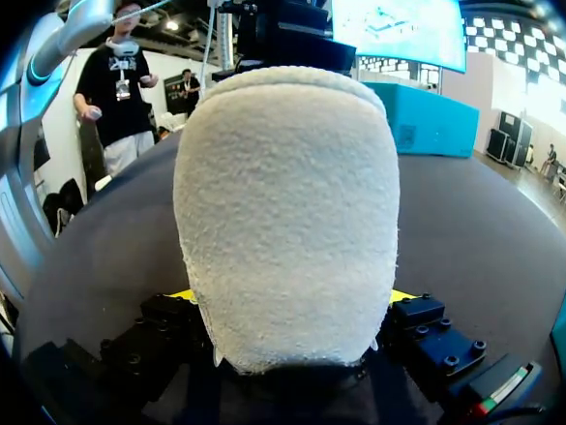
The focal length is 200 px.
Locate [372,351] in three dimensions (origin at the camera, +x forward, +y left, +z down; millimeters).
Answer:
(62, -35, 57)

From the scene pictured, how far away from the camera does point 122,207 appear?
249 mm

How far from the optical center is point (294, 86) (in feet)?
0.15

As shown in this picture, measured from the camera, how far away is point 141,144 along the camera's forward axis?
2.910 ft

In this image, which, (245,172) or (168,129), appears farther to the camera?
(168,129)

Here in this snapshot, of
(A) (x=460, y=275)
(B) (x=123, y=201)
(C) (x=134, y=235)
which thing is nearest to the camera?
(A) (x=460, y=275)

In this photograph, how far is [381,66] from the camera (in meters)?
3.44

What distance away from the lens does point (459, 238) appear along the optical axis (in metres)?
0.15

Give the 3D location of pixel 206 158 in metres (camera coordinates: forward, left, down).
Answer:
(0.049, 0.020, -0.014)

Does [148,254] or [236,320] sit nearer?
[236,320]

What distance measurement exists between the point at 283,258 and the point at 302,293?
0.036 ft

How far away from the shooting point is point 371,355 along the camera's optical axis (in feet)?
0.20

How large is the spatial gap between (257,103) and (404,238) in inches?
6.87

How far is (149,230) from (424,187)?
36.0 cm

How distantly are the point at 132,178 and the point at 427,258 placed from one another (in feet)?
1.67

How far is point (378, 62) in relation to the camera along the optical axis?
3335 mm

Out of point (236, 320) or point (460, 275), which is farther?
point (460, 275)

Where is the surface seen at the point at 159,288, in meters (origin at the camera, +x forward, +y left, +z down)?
(0.134, 0.101, 0.061)

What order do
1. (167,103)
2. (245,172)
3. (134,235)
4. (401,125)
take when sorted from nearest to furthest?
(245,172) < (134,235) < (401,125) < (167,103)

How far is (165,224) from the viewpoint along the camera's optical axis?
0.20 m

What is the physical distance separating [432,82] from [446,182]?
472.1cm

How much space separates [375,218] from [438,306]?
51 mm

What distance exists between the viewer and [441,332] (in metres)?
0.05
